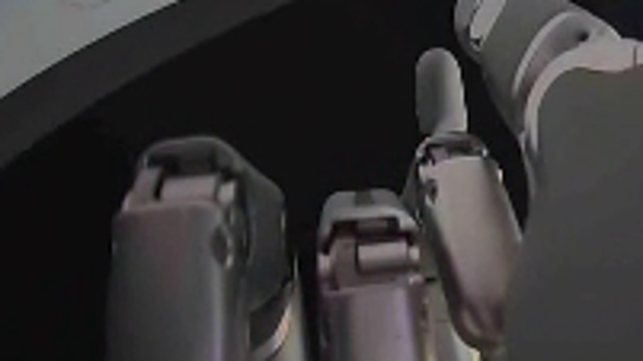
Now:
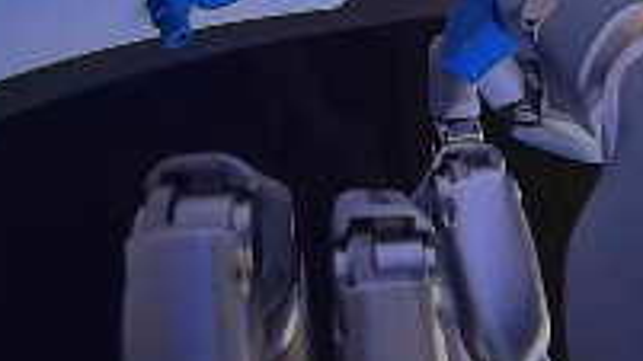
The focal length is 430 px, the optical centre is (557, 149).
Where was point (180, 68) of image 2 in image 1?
out of view
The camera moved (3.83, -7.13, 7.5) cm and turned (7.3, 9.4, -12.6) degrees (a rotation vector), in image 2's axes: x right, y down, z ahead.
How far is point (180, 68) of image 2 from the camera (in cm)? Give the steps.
In image 1: out of view, so can't triangulate
Estimated depth: about 24.5 cm
